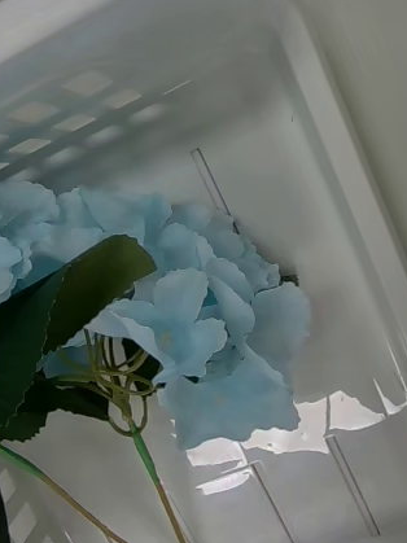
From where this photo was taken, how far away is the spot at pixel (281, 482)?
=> Approximately 30.4 centimetres
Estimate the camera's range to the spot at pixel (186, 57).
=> Approximately 21.3 centimetres
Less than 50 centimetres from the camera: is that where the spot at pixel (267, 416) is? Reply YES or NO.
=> YES
